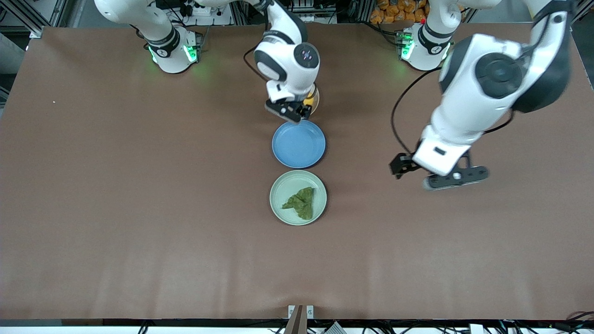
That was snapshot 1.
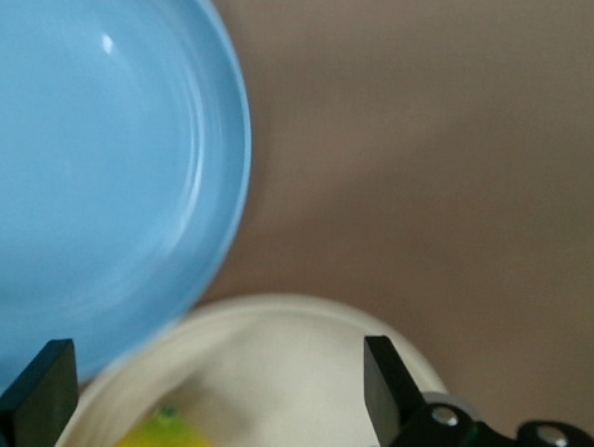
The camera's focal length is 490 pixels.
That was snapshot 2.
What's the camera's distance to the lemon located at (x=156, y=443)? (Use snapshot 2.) approximately 20.1 centimeters
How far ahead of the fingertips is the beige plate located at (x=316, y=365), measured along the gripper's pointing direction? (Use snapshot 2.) approximately 6.6 centimeters
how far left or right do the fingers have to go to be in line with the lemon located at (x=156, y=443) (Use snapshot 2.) left 2.9 centimeters
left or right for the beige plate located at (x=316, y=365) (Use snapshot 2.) right
